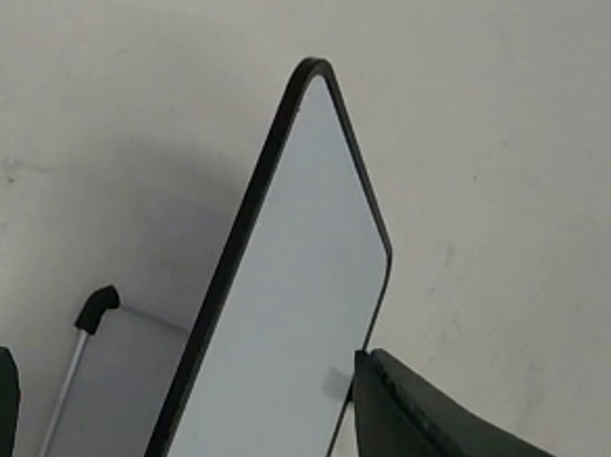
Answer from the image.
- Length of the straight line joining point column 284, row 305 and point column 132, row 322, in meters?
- approx 0.121 meters
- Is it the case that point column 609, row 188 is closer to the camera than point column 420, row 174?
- no
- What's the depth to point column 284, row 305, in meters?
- It's roughly 0.305 meters from the lens.
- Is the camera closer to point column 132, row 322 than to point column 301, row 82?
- no
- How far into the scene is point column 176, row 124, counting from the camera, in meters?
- Approximately 0.420 meters.
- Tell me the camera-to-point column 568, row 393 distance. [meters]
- Looks like 0.585 meters.
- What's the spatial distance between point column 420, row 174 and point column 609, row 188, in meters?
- That's roughly 0.188 meters.
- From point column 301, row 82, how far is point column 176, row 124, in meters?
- 0.161 meters or so.
